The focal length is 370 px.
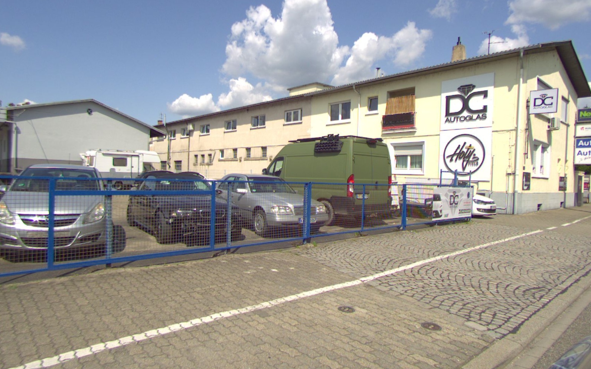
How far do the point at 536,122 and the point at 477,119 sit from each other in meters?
2.51

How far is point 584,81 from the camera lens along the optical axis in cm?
2388

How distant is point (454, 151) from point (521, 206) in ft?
12.8

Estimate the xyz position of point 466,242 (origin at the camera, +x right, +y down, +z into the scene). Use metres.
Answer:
(3.89, 1.28, 8.78)

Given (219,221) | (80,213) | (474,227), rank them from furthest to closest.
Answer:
(474,227), (219,221), (80,213)

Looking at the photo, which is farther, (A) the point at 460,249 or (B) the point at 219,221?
(A) the point at 460,249

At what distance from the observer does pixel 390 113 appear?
22.0 m

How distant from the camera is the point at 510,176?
58.7 feet

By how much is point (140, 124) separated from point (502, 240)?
3156cm

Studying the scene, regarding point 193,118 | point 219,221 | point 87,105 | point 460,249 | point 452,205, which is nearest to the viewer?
point 219,221

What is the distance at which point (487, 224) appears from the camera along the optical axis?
42.1ft

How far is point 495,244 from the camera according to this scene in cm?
874

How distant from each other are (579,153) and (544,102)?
10.6 metres

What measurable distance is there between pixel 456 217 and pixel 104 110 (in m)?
29.6

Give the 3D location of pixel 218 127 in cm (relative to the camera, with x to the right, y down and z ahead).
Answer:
(-751, -539, 3550)

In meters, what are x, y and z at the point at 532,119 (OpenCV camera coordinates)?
(10.98, -2.90, 17.97)

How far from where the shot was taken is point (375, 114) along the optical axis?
23.0 meters

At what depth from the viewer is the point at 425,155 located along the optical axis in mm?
20773

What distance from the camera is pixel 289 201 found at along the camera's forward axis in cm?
836

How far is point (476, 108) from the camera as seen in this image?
1887 centimetres

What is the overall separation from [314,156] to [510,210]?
11.6m

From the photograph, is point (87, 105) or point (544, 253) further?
point (87, 105)

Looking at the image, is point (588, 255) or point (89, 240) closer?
point (89, 240)
